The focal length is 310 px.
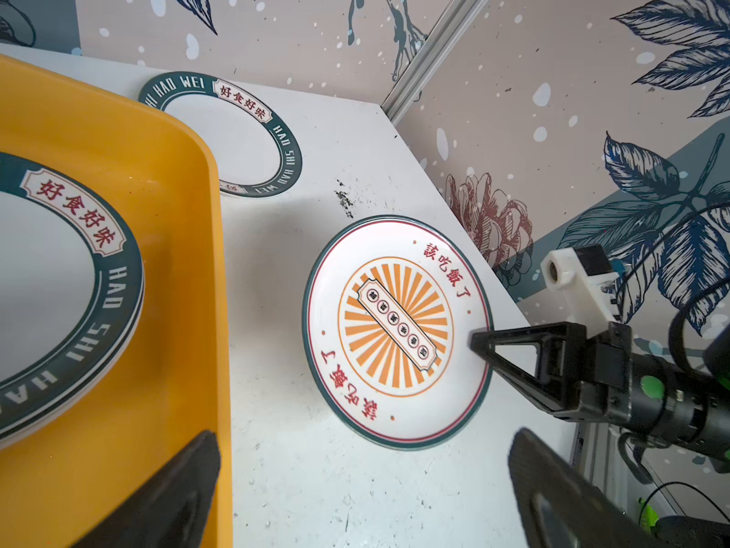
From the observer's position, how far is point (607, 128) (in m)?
0.500

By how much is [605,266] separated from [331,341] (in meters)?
0.247

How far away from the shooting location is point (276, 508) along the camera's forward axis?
0.766 ft

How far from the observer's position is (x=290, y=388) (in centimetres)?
28.1

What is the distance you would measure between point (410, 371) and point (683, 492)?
722 millimetres

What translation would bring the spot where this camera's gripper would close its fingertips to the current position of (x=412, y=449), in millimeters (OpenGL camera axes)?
(36, -70, -133)

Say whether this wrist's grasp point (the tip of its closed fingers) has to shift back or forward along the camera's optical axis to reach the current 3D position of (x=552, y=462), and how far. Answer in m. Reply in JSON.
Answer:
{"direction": "back", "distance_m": 0.017}

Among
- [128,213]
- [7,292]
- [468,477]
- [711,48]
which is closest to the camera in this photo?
[7,292]

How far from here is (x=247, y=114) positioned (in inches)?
16.11

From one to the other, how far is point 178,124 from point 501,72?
1.898 ft

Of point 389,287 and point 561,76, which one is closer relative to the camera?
point 389,287

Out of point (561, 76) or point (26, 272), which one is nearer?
point (26, 272)

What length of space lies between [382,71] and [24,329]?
0.666m

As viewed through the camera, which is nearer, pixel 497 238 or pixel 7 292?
pixel 7 292

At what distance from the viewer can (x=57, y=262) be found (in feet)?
0.662

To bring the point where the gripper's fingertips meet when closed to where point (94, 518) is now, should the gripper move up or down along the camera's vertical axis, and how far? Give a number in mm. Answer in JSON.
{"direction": "down", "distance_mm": 83}

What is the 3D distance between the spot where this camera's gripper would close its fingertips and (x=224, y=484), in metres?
0.113

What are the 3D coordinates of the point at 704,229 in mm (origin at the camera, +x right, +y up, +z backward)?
(508, 63, -461)

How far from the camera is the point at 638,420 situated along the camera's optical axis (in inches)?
8.98

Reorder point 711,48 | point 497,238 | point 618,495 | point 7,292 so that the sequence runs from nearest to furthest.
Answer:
1. point 7,292
2. point 711,48
3. point 618,495
4. point 497,238

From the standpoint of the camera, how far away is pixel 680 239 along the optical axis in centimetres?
48.2

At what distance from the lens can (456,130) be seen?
661mm

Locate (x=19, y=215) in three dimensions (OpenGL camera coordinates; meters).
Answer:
(-0.229, 0.036, -0.201)

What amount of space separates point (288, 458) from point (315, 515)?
45 mm

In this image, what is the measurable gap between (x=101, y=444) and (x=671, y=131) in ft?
2.416

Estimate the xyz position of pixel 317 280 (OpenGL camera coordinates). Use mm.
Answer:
(-36, -4, -235)

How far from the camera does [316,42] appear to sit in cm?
49.5
